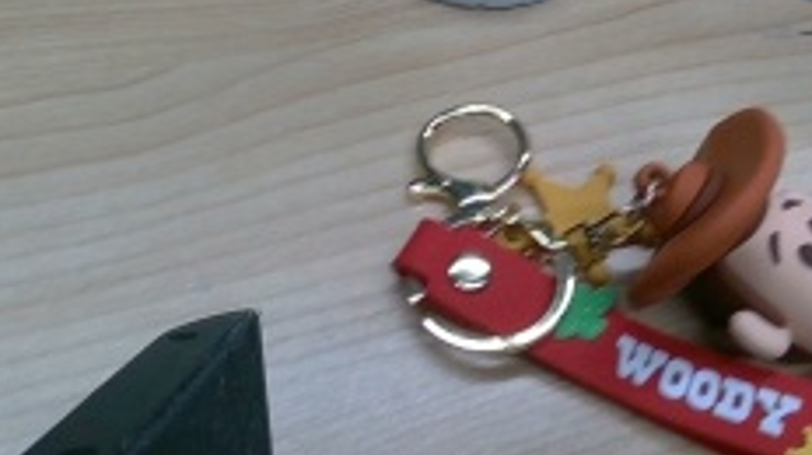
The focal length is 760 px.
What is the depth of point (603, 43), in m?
0.183
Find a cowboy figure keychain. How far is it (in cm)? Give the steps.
Location: (505, 271)
Edge pixels: (617, 401), (739, 114)
Apparent size = sqrt((739 - 617)**2 + (401 - 114)**2) = 312 px
Real size ~ 5.6 cm
Depth = focal length * real size / apparent size = 760 * 5.6 / 312 = 13.6 cm
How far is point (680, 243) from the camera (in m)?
0.127
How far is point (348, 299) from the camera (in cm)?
14.1
